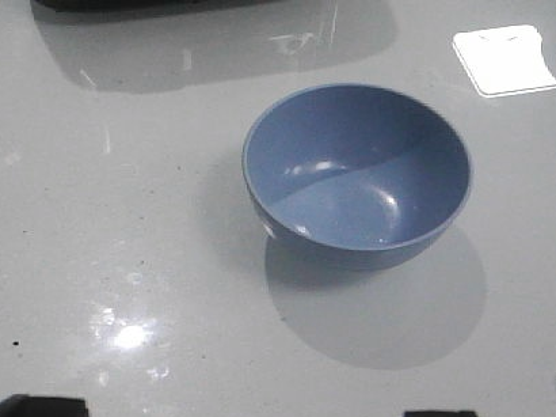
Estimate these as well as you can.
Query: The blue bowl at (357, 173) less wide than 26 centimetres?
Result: yes
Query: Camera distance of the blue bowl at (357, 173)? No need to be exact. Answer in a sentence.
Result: The range from the camera to the blue bowl at (357, 173) is 18 inches.
